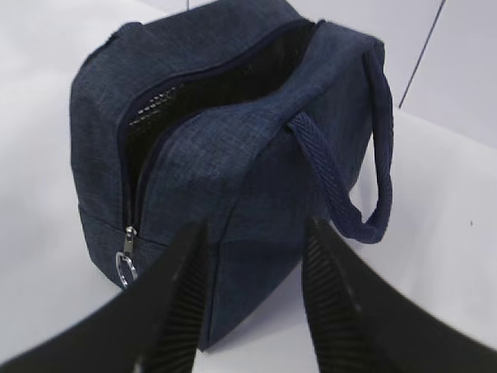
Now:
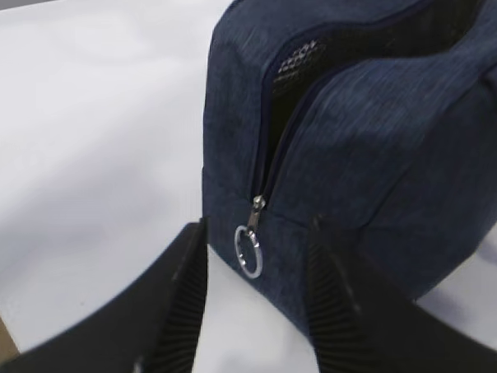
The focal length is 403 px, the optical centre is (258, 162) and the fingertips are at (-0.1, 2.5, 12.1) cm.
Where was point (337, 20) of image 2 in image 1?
[182, 73]
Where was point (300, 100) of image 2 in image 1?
[151, 150]
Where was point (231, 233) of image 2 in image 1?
[112, 258]
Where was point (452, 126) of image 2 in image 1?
[265, 166]
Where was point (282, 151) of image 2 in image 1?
[141, 191]
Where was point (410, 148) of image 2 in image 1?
[234, 187]
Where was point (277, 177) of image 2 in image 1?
[142, 211]
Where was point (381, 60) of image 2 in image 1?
[215, 111]
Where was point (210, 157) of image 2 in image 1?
[83, 196]
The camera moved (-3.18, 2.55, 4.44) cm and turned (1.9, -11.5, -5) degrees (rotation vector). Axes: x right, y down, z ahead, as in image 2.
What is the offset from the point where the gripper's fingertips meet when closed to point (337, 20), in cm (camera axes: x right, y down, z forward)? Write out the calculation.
Same point in image 1: (182, 73)
Lens distortion: small
Corrected for the turn = (182, 73) rotated by (-1.9, 11.5, 5) degrees = (271, 86)
Parallax in x = 271 − 337 = -66 px
Pixels from centre = 271 − 258 = 13 px
Depth = (focal length × move right − pixels from centre × move ahead) ÷ parallax = (403 × (-3.18) − 13 × 4.44) ÷ (-66) = (-1281.54 − 57.72) ÷ (-66) = -1339.26 ÷ (-66) = 20.3 cm
Right of the camera = (x − centre x) × depth ÷ focal length = (337 − 258) × 20.3 ÷ 403 = 4.0 cm
Down from the camera = (y − centre y) × depth ÷ focal length = (20 − 162) × 20.3 ÷ 403 = -7.2 cm
Offset = (right, down, depth) − fingertips = (4.0, -7.2, 20.3) − (-0.1, 2.5, 12.1) = (4.1, -9.7, 8.2) cm
Would closing now pinch that exact spot? no
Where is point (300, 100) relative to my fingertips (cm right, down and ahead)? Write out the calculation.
Same point in image 1: (151, 150)
Lens distortion: small
Corrected for the turn = (151, 150) rotated by (-1.9, 11.5, 5) degrees = (235, 158)
Parallax in x = 235 − 300 = -65 px
Pixels from centre = 235 − 258 = -23 px
Depth = (focal length × move right − pixels from centre × move ahead) ÷ parallax = (403 × (-3.18) − (-23) × 4.44) ÷ (-65) = (-1281.54 − (-102.12)) ÷ (-65) = -1179.42 ÷ (-65) = 18.1 cm
Right of the camera = (x − centre x) × depth ÷ focal length = (300 − 258) × 18.1 ÷ 403 = 1.9 cm
Down from the camera = (y − centre y) × depth ÷ focal length = (100 − 162) × 18.1 ÷ 403 = -2.8 cm
Offset = (right, down, depth) − fingertips = (1.9, -2.8, 18.1) − (-0.1, 2.5, 12.1) = (2.0, -5.3, 6.0) cm
Would closing now pinch that exact spot? no
